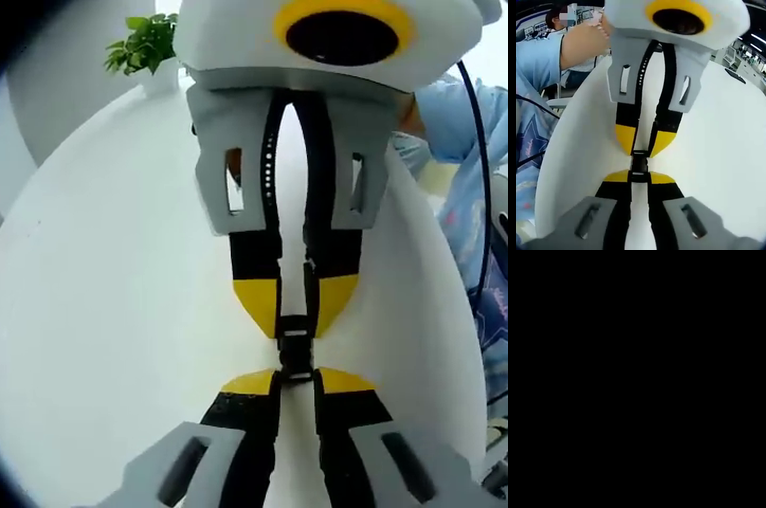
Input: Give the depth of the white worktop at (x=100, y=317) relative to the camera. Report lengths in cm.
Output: Roughly 15.8 centimeters.
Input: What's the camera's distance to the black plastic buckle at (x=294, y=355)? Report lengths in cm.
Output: Its depth is about 12.2 centimeters.
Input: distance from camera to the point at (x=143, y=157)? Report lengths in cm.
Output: About 29.9 centimeters.
